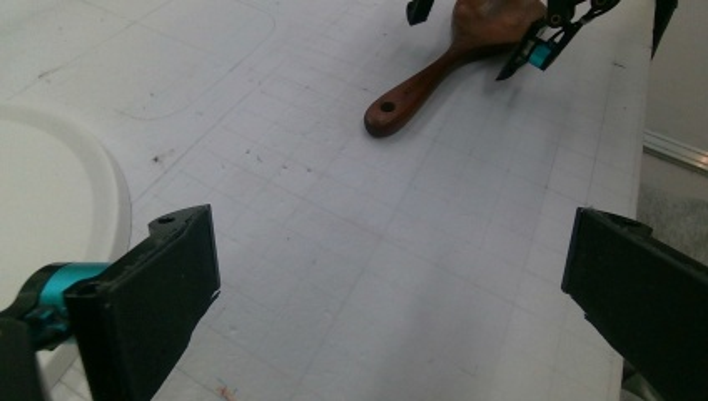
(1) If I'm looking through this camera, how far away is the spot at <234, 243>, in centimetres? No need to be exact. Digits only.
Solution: 18
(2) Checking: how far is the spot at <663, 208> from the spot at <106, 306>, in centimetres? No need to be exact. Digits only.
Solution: 40
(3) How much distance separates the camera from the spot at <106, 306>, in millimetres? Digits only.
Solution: 55
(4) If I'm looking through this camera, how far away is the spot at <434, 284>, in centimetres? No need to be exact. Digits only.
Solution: 18
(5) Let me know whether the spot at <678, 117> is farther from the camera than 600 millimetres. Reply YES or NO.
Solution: YES.
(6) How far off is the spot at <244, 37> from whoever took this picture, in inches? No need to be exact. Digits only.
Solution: 11
